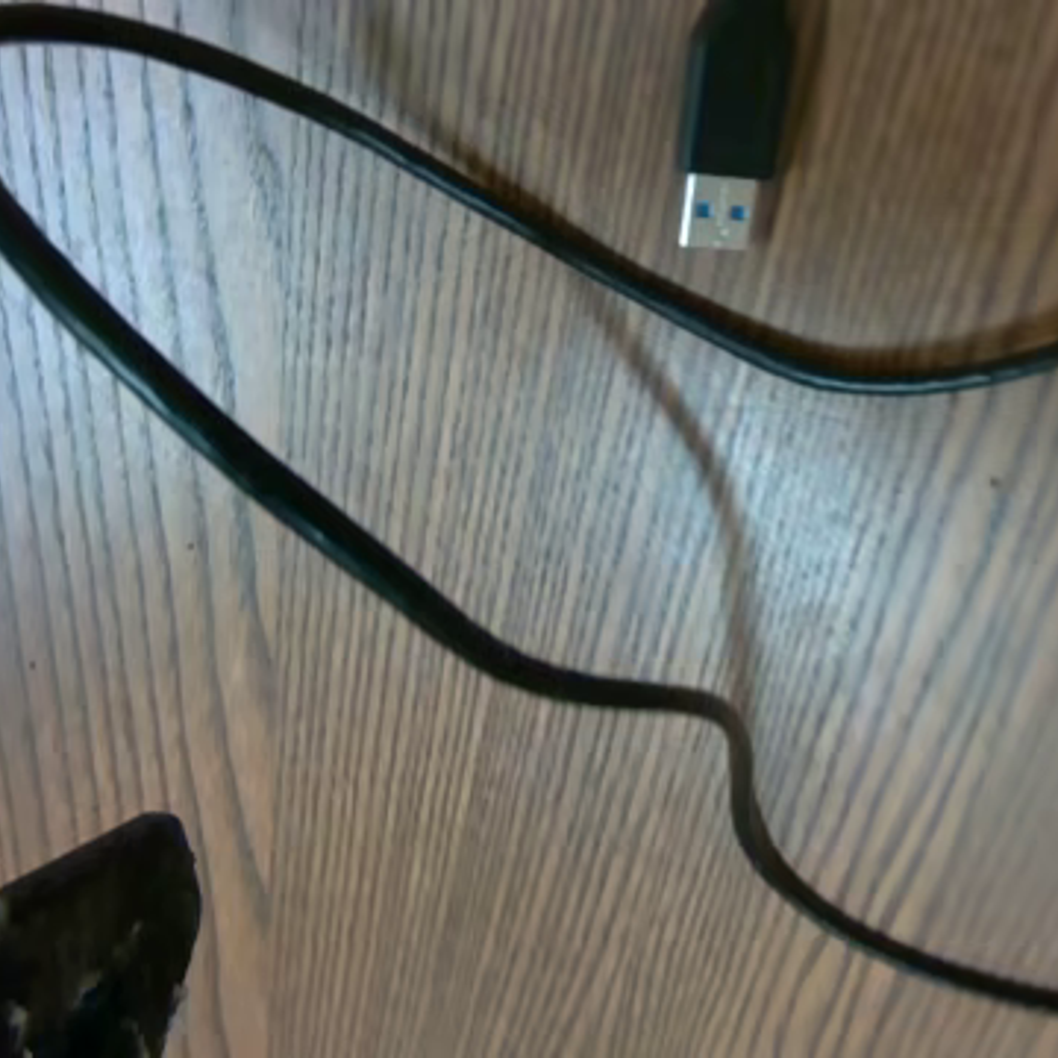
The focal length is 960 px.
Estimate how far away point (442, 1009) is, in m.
0.264
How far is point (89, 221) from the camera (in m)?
0.182
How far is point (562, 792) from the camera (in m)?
0.227
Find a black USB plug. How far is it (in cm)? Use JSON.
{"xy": [730, 180], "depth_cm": 16.3}
